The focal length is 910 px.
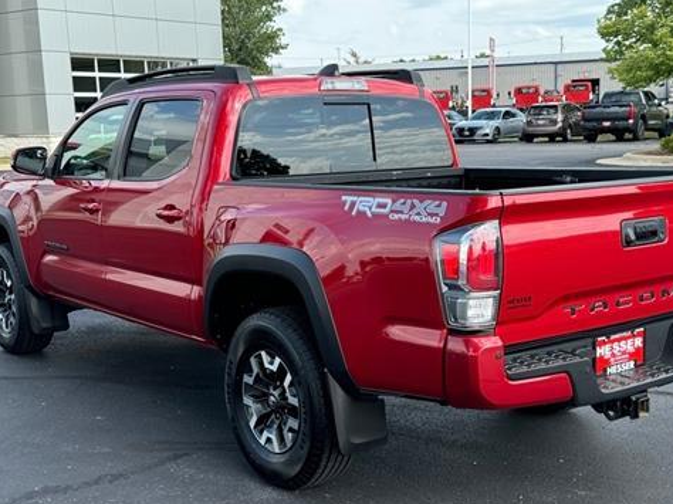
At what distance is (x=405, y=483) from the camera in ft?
14.2

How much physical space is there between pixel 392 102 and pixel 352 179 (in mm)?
593

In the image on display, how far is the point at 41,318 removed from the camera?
6.53 m

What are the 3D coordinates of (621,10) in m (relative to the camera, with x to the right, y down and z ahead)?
(7.46, -6.32, 23.95)

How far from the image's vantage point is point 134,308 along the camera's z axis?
5.27 m

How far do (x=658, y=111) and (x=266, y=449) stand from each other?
107 ft

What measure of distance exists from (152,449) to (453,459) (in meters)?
1.60

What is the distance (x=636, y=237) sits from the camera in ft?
12.3

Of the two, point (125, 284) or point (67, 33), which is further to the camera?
point (67, 33)

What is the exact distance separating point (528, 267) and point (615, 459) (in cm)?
161

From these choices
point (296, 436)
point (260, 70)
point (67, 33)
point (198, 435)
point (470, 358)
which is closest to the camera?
point (470, 358)

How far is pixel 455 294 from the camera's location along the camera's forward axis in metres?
3.38

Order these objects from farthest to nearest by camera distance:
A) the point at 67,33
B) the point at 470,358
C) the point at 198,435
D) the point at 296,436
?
1. the point at 67,33
2. the point at 198,435
3. the point at 296,436
4. the point at 470,358

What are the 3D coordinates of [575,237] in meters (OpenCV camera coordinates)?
(0.94, -0.06, 3.57)

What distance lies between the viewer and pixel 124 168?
5387mm

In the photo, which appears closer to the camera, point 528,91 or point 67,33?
point 67,33

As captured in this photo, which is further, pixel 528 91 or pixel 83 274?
pixel 528 91

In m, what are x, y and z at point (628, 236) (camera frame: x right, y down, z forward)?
(1.20, -0.06, 3.72)

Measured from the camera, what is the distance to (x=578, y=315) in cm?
367

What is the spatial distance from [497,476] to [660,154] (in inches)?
784

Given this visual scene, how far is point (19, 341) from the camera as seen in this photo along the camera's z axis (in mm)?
6759

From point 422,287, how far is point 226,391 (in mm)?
1524

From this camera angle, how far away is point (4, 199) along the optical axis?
21.9 ft
